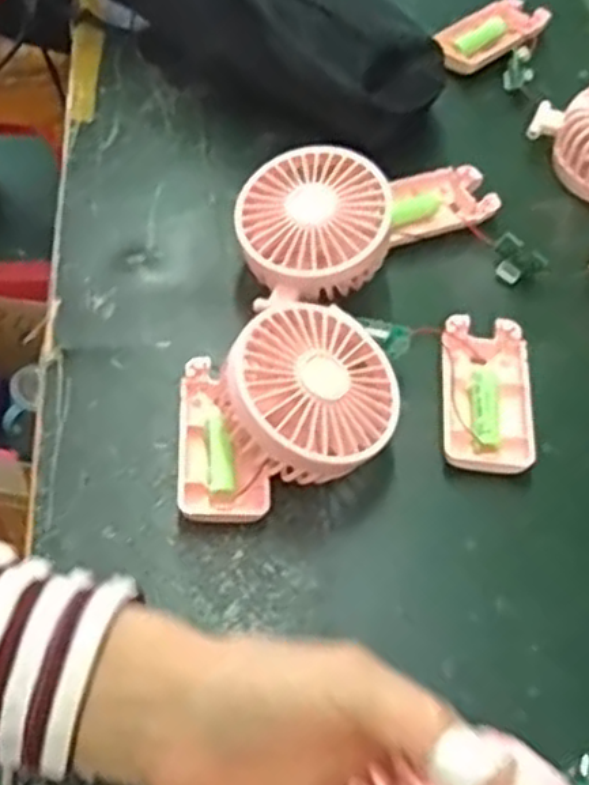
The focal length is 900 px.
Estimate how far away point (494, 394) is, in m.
0.486
